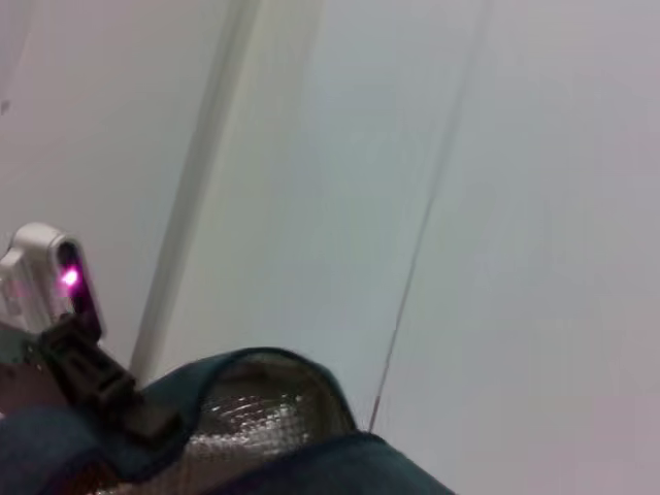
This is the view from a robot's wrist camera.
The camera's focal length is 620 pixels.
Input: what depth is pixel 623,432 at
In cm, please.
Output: Somewhere near 42.9cm.
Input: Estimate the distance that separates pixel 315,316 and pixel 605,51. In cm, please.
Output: Somewhere around 40.9cm.
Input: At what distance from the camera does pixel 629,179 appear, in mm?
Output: Estimated at 446mm.
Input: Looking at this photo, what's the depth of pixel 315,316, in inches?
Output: 28.7in.
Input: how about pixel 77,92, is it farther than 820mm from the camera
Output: yes
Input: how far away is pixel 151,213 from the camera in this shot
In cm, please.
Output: Its depth is about 119.8cm.
